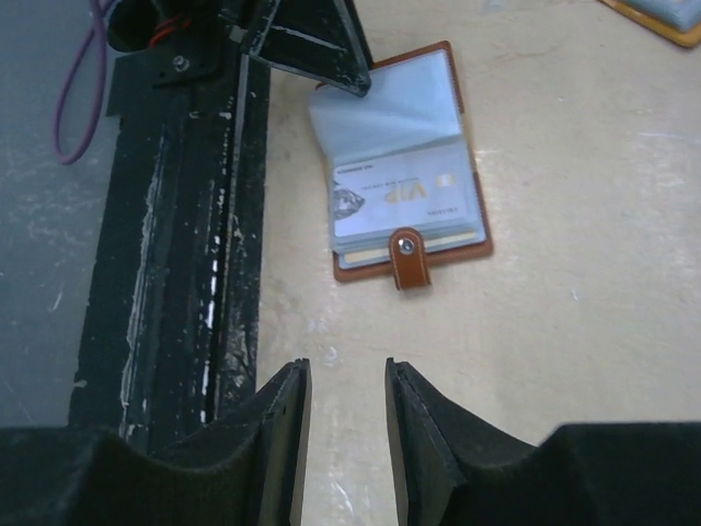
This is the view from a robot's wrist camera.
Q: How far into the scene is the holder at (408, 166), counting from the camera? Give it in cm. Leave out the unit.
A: 31.7
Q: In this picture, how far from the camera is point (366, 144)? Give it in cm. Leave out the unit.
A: 33.5
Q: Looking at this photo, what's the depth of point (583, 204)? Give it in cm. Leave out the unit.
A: 28.9
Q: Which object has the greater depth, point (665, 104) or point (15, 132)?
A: point (15, 132)
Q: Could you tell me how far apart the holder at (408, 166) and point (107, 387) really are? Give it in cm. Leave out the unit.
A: 26.5
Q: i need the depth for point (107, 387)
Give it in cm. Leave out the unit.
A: 34.2
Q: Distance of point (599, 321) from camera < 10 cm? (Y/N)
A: N.
